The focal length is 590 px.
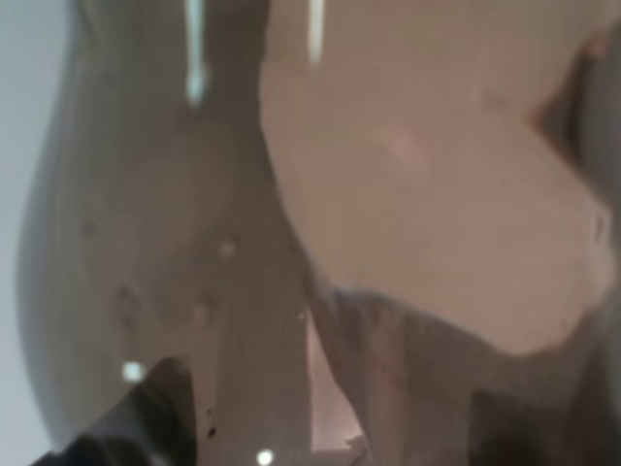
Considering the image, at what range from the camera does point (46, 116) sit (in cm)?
30.9

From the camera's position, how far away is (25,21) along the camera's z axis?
0.308 m

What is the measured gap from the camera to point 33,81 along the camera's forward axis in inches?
12.17

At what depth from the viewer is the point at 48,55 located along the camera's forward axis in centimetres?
31.3

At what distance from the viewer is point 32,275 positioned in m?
0.298

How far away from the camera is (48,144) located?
0.306 metres

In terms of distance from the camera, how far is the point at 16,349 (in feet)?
0.982
